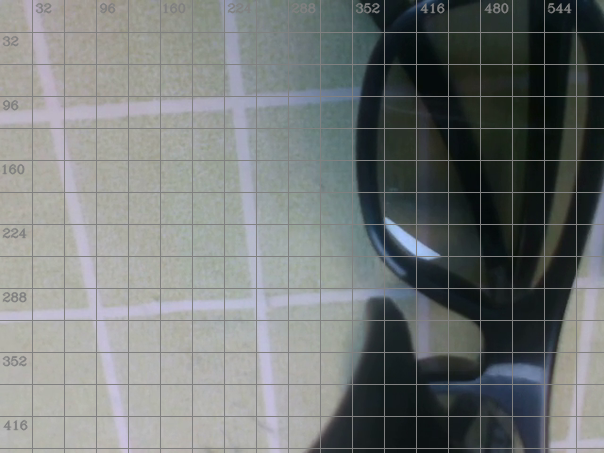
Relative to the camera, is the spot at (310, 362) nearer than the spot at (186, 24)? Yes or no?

No.

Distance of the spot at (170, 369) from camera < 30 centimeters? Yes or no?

Yes.

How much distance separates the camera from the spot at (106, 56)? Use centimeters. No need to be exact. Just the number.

14

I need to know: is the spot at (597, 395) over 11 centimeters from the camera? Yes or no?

Yes.

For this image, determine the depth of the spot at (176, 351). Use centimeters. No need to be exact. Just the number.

16

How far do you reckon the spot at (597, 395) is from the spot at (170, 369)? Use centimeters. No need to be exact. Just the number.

12

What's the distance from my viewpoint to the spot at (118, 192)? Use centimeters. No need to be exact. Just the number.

15

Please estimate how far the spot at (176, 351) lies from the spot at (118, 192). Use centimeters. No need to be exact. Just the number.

5

